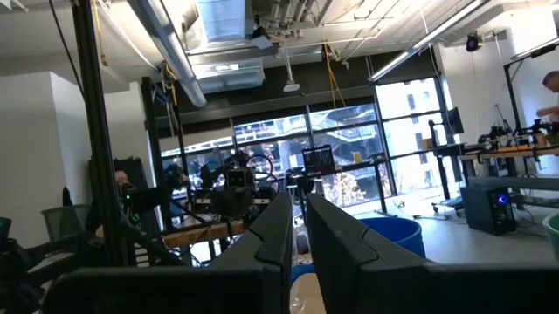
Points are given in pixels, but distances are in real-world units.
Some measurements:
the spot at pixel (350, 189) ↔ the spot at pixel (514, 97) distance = 2.73 m
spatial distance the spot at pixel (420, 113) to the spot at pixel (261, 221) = 5.35 m
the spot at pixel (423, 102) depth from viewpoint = 4.81 m
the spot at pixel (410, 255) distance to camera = 0.06 m
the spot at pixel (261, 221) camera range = 0.08 m
